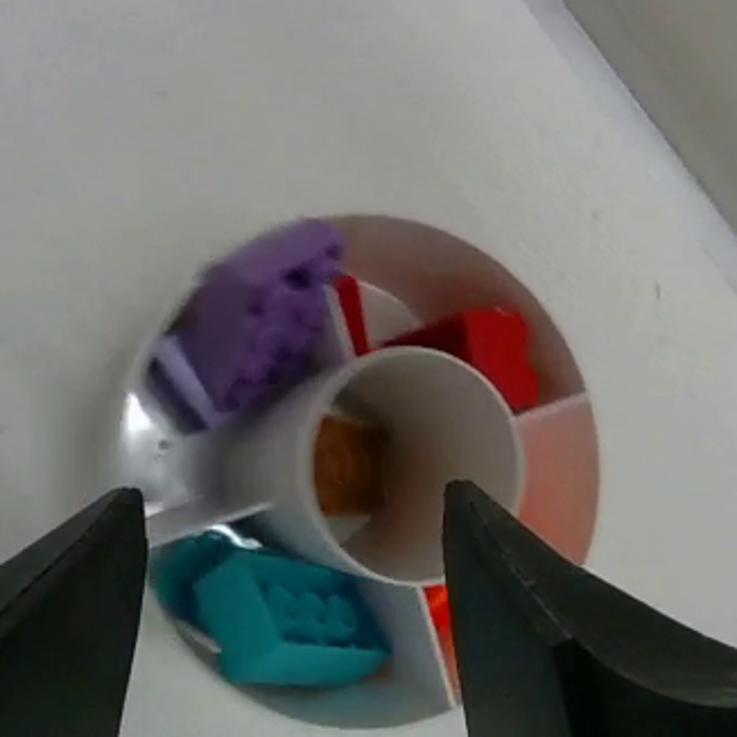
[request] Which side of the red lego at 484,337 would you tap to send it toward the middle of the picture, right or left?
[reply] Right
[request] If the robot shifts sideways to the camera's left, does it go away from or toward the red lego at 484,337?
[reply] Away from
